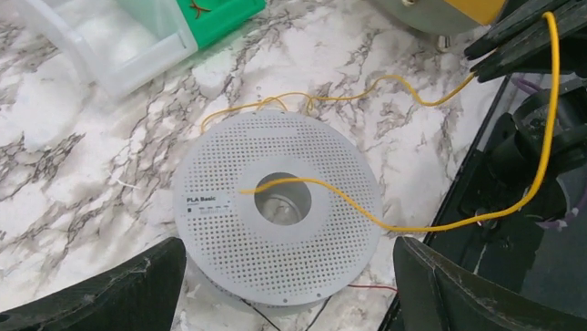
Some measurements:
From the wrist camera view, how far is the perforated white spool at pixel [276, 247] from the fingertips? Reply in plain English.
=> The gap from the gripper tips to the perforated white spool is around 20.6cm.
